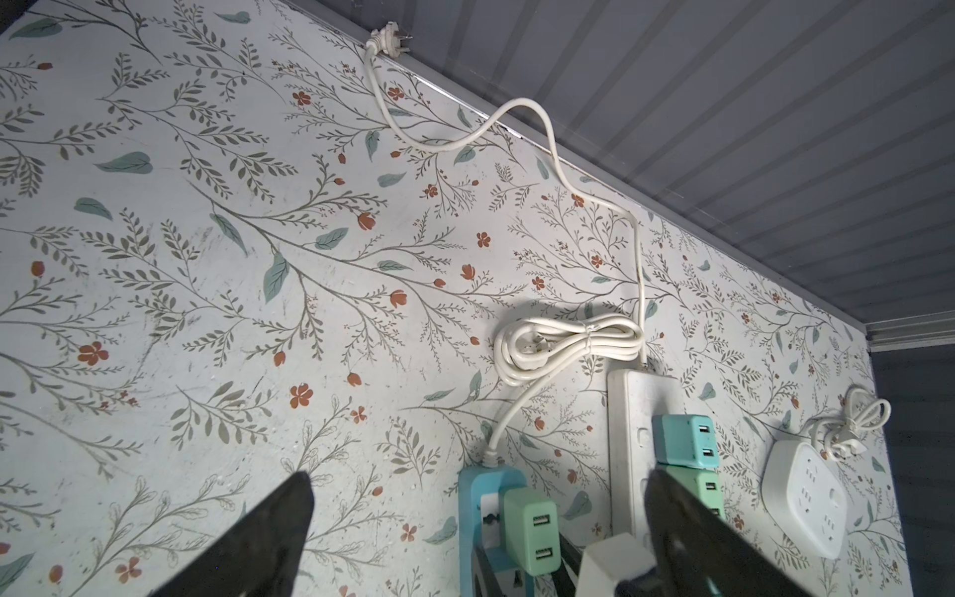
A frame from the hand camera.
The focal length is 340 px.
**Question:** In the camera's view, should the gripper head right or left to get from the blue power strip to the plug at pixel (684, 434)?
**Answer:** right

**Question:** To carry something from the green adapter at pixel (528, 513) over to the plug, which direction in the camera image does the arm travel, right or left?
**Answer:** right

